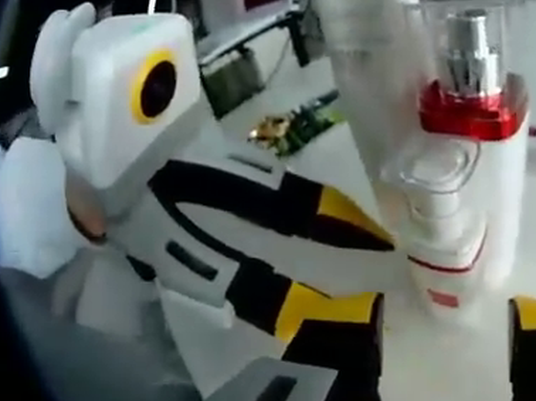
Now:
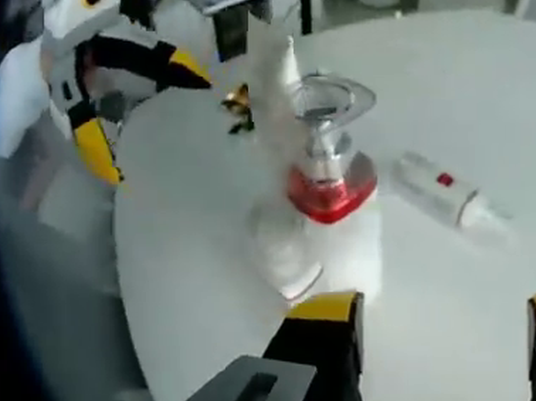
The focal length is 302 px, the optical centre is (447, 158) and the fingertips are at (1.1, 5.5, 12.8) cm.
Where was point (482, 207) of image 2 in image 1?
out of view
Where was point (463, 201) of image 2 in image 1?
out of view
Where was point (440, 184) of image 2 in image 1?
[532, 137]
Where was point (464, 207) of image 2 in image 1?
out of view
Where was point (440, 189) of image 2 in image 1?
[533, 141]
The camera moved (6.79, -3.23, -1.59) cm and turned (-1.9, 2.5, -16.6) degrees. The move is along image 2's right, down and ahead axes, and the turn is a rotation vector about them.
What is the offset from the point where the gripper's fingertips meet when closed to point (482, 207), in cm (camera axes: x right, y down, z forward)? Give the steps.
Match in image 1: out of view, so can't triangulate
Depth: about 26.5 cm
Right of the camera = (x - centre x) * depth / focal length = (482 - 447) * 26.5 / 302 = 3.1 cm
Down from the camera = (y - centre y) * depth / focal length = (207 - 158) * 26.5 / 302 = 4.3 cm
From the fingertips = (right, down, depth) - fingertips = (3.1, 4.3, 26.5) - (1.1, 5.5, 12.8) = (2.0, -1.2, 13.7) cm
Would the fingertips close on that exact spot? no
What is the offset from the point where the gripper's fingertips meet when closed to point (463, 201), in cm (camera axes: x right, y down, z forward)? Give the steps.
Match in image 1: out of view, so can't triangulate
Depth: about 26.4 cm
Right of the camera = (x - centre x) * depth / focal length = (463 - 447) * 26.4 / 302 = 1.4 cm
Down from the camera = (y - centre y) * depth / focal length = (201 - 158) * 26.4 / 302 = 3.8 cm
From the fingertips = (right, down, depth) - fingertips = (1.4, 3.8, 26.4) - (1.1, 5.5, 12.8) = (0.3, -1.7, 13.6) cm
Would the fingertips close on that exact spot? no
